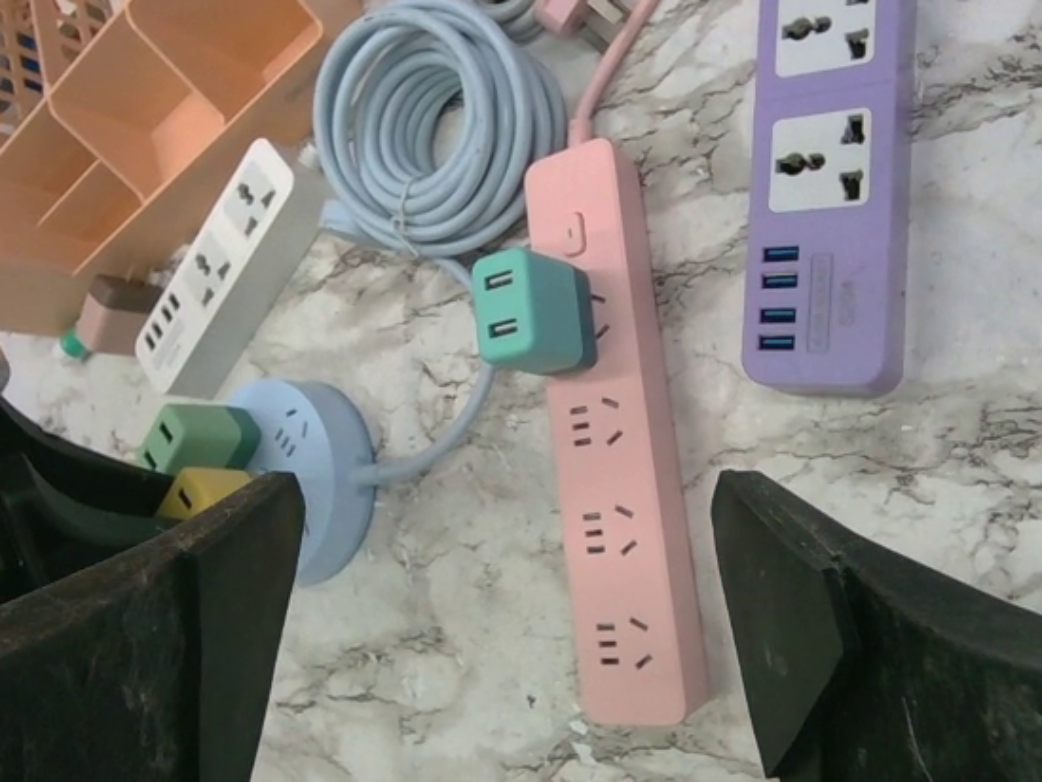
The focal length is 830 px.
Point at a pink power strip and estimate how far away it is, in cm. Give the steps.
Location: (638, 629)
Endpoints: (583, 144), (648, 723)
Size in pixels = sqrt((648 - 583)^2 + (723 - 144)^2) = 583 px
True size ≈ 22.7 cm
Depth = focal length * true size / size in pixels = 830 * 22.7 / 583 = 32.3 cm
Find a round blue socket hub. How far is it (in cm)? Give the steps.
Location: (314, 429)
Endpoints: (277, 380), (354, 555)
Size in pixels = sqrt((354 - 277)^2 + (555 - 380)^2) = 191 px
True size ≈ 9.8 cm
Depth = focal length * true size / size in pixels = 830 * 9.8 / 191 = 42.6 cm
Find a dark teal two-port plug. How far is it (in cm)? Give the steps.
Location: (532, 291)
Endpoints: (526, 249), (540, 373)
Size in pixels = sqrt((540 - 526)^2 + (373 - 249)^2) = 125 px
True size ≈ 4.5 cm
Depth = focal length * true size / size in pixels = 830 * 4.5 / 125 = 29.9 cm
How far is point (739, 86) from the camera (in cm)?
33.4
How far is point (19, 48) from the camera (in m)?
0.56
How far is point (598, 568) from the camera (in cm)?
31.7
